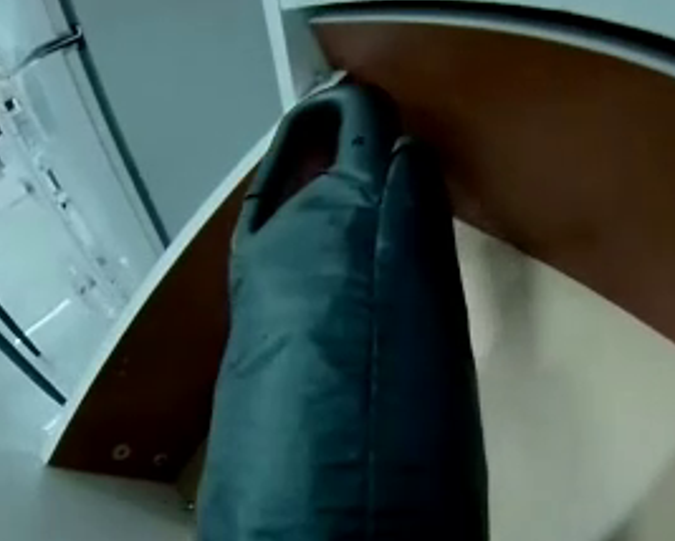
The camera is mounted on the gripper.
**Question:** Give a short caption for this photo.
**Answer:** Dark fabric-covered object between brown panels

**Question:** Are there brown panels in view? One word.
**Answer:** Yes

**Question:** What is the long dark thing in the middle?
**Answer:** It is a long dark fabric-covered object with a loop-shaped opening at its top end, though exactly what it is isn't clear.

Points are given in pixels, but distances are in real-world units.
**Question:** I'd like to know the distance between the spot at pixel (168, 168) and the spot at pixel (405, 322). No need to be exact.
**Answer:** roughly 21 in

